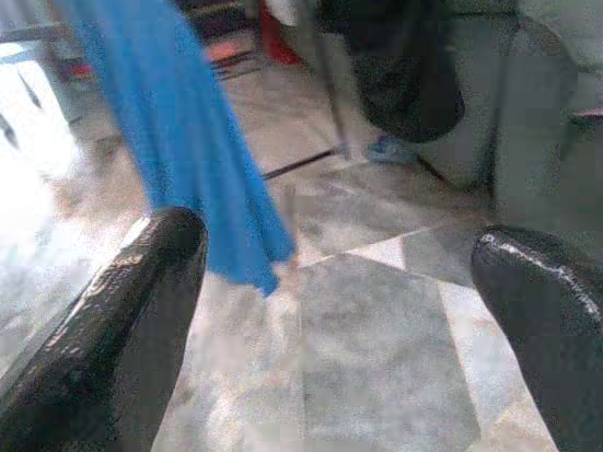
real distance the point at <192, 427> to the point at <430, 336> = 49 cm
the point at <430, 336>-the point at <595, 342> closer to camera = The point at <595, 342>
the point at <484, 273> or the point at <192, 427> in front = The point at <484, 273>
